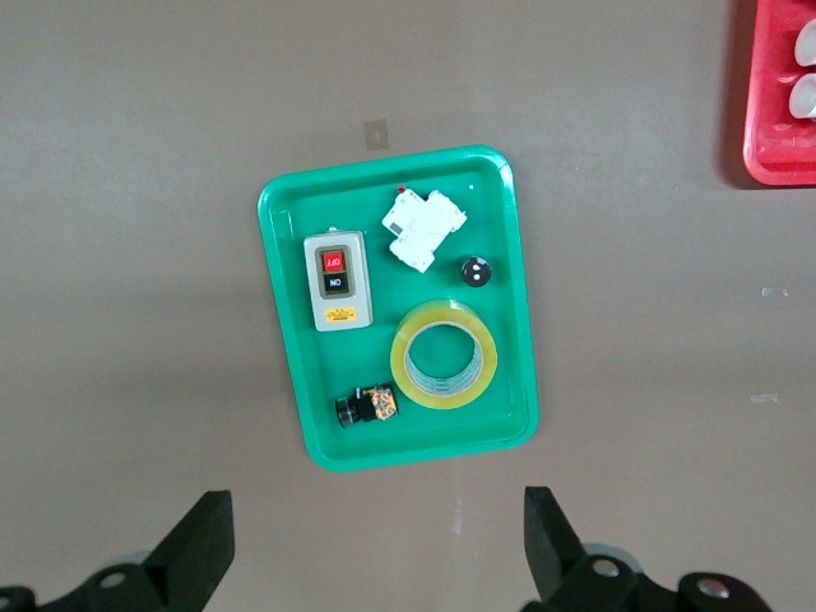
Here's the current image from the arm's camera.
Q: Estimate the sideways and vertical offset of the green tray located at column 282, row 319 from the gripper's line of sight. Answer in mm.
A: Left 128mm and up 22mm
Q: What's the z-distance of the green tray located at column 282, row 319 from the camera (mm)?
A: About 526mm
